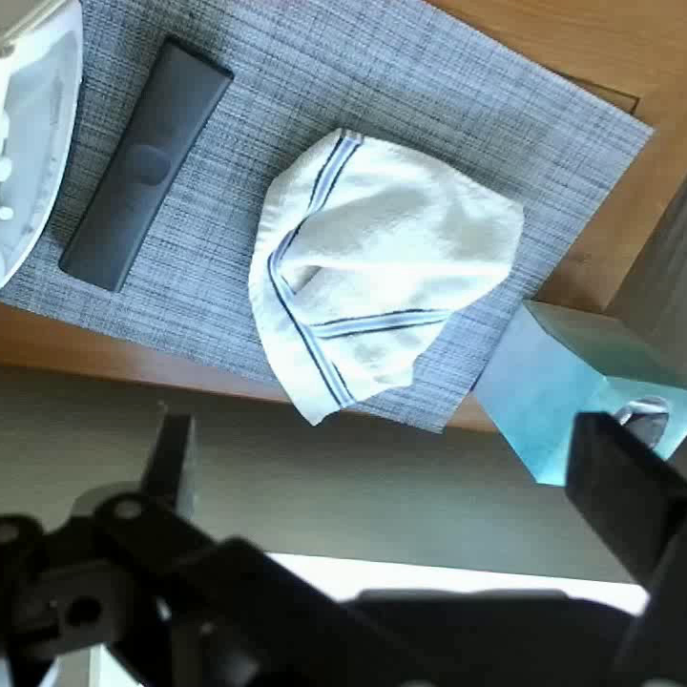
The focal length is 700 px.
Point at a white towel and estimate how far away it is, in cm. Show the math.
Pixel: (385, 232)
Edges: (270, 362), (446, 165)
Size in pixels = √((446 - 270)² + (362 - 165)²) = 264 px
Physical size ≈ 21.6 cm
Depth = focal length · physical size / size in pixels = 700 · 21.6 / 264 = 57.3 cm
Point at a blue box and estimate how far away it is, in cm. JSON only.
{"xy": [572, 365], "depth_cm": 56.8}
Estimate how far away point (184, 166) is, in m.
0.532
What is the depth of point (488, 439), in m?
0.833
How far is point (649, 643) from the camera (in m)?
0.076
